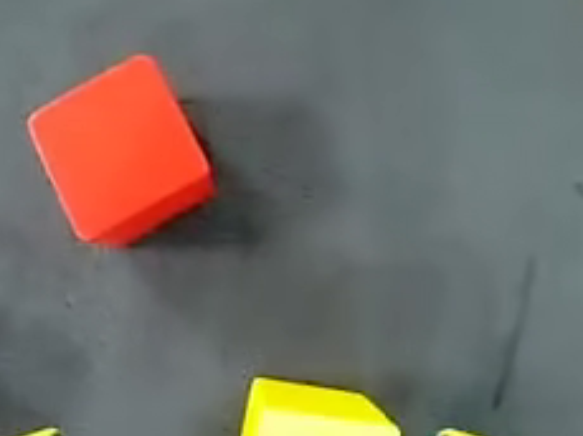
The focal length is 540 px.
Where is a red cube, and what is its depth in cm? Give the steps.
Pixel: (128, 166)
Opposite edges: (57, 188), (185, 121)
Apparent size = √((185 − 57)² + (188 − 121)²) = 144 px
Physical size ≈ 2.9 cm
Depth = focal length × physical size / apparent size = 540 × 2.9 / 144 = 10.9 cm
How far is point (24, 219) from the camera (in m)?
0.13
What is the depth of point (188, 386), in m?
0.13
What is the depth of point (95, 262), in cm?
13.0
